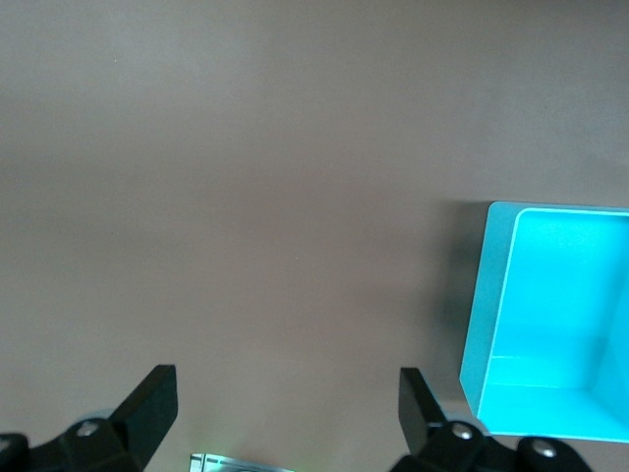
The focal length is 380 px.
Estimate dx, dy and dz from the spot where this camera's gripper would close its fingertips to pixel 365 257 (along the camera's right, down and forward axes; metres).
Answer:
(0.083, -0.031, 0.404)

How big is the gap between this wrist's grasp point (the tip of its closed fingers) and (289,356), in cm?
47.4

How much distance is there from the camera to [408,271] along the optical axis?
0.572 m

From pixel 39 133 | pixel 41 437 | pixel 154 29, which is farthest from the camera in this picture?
pixel 41 437

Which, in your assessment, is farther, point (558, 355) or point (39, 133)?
point (558, 355)

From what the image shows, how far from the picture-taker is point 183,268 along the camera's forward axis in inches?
22.86

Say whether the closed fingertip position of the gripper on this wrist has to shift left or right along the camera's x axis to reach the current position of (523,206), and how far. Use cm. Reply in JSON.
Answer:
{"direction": "right", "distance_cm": 26.6}

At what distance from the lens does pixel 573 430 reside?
1.739 ft

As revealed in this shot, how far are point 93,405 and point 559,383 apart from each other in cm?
78.7

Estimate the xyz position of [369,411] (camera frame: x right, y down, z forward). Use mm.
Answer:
(89, 295, 643)

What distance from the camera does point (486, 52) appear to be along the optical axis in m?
0.488

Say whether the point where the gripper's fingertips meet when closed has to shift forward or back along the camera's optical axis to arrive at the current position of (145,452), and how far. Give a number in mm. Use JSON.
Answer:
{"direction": "back", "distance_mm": 41}

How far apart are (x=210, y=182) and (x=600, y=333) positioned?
0.640 meters

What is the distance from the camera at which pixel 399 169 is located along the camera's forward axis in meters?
0.531

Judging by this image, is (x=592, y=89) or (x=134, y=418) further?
(x=592, y=89)

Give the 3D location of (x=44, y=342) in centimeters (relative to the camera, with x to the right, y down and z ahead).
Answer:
(-45.1, 17.4, 62.4)

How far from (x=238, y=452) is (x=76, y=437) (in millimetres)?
666

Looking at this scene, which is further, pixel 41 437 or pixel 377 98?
pixel 41 437

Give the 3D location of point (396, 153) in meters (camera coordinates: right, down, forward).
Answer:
(0.110, -0.116, 0.525)

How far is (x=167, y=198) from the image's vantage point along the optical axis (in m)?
0.551

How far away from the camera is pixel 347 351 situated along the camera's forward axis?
2.007ft

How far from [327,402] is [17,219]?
565 mm

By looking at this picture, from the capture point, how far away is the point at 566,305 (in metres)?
0.578

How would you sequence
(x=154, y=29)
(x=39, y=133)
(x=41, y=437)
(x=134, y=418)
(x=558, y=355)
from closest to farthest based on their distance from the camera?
1. (x=134, y=418)
2. (x=154, y=29)
3. (x=39, y=133)
4. (x=558, y=355)
5. (x=41, y=437)

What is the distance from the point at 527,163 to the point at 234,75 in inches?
16.45

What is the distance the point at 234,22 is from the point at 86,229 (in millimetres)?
367

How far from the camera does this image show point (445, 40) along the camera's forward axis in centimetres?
48.5
